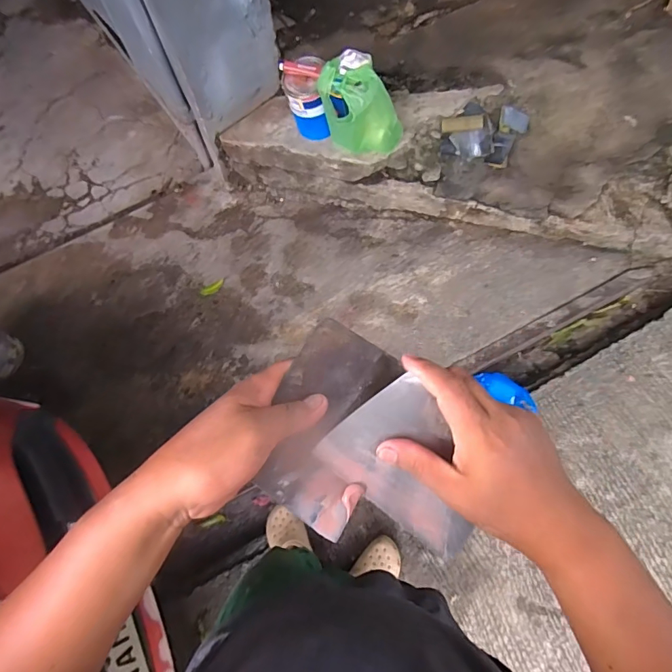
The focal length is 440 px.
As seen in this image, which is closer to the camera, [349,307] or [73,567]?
[73,567]

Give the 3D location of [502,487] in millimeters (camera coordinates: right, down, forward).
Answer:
(109, 99, 291)

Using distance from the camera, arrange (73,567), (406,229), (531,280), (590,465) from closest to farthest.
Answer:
1. (73,567)
2. (590,465)
3. (531,280)
4. (406,229)

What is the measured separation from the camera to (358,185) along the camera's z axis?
1.75m

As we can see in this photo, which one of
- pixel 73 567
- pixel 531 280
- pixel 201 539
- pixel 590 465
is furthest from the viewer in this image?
pixel 531 280

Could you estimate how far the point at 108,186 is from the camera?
219.9 centimetres

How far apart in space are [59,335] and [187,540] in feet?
3.41

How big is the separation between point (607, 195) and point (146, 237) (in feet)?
6.09

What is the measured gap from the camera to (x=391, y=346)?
64.94 inches

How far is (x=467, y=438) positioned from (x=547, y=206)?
5.082ft

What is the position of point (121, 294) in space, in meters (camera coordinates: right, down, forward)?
(-0.910, -0.174, 1.890)

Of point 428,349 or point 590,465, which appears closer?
point 590,465

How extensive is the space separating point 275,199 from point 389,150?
580 mm

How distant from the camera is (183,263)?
190.3cm

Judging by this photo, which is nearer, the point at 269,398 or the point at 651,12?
the point at 269,398

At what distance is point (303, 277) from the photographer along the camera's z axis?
1782 millimetres

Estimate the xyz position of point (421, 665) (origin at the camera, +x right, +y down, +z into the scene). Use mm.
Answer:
(59, 227, 306)

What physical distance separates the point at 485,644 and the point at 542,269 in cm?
121.2

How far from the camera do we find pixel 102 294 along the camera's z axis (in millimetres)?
1901

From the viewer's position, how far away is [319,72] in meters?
1.46

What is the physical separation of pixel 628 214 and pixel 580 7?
2.767 feet

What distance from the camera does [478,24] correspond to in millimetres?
1759

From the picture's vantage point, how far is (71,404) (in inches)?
69.41
